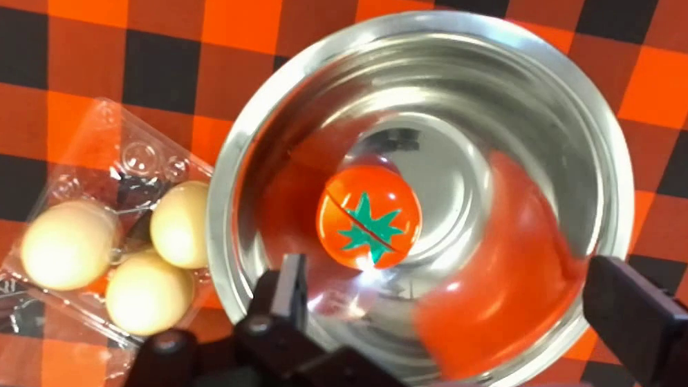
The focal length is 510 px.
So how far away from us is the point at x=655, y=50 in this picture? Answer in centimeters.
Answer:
It's about 29.3cm away.
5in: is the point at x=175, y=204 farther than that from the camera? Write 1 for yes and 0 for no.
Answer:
1
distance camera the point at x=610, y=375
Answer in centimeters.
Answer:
35.6cm, roughly.
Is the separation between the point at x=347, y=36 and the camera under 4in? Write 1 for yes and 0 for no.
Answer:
0
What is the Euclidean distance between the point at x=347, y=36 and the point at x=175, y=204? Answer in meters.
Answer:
About 0.120m.
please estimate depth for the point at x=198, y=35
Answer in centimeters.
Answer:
28.5cm from the camera.
